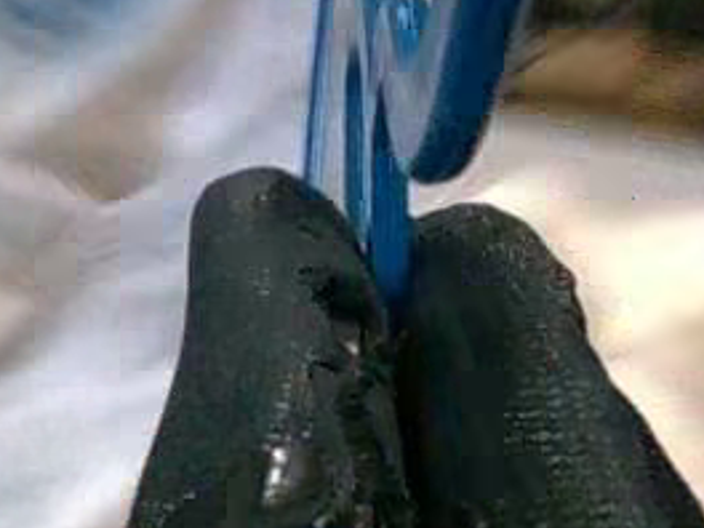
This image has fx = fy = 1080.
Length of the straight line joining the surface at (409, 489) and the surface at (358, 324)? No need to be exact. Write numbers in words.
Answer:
one centimetre
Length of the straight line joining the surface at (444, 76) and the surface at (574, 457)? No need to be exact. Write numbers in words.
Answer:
two centimetres
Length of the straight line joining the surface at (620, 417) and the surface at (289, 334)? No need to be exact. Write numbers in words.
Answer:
two centimetres
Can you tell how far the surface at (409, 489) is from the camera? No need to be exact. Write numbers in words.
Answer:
seven centimetres
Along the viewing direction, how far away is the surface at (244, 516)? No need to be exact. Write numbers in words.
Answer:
six centimetres
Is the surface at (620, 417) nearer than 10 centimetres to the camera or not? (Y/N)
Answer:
Y
